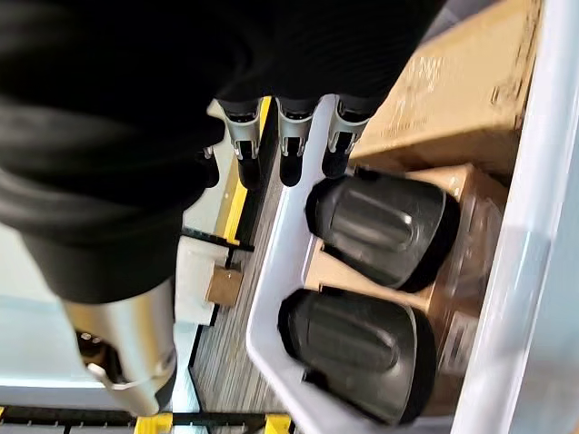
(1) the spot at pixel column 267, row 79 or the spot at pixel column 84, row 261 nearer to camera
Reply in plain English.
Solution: Between the spot at pixel column 267, row 79 and the spot at pixel column 84, row 261, the one closer to the camera is the spot at pixel column 84, row 261.
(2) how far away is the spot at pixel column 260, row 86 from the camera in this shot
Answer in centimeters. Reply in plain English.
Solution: The camera sees the spot at pixel column 260, row 86 at a depth of 8.1 centimeters.
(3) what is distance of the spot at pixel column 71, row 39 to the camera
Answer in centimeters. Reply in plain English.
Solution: The spot at pixel column 71, row 39 sits 3.9 centimeters from the camera.
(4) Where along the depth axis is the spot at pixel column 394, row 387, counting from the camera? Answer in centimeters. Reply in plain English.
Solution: The z-distance from the camera to the spot at pixel column 394, row 387 is 33.4 centimeters.
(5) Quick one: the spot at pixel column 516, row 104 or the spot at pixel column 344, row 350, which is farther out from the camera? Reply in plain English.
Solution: Comparing the spot at pixel column 516, row 104 and the spot at pixel column 344, row 350, the more distant object is the spot at pixel column 344, row 350.
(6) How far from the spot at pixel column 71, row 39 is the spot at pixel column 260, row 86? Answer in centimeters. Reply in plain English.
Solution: The 3D distance between the spot at pixel column 260, row 86 and the spot at pixel column 71, row 39 comes to 4.9 centimeters.
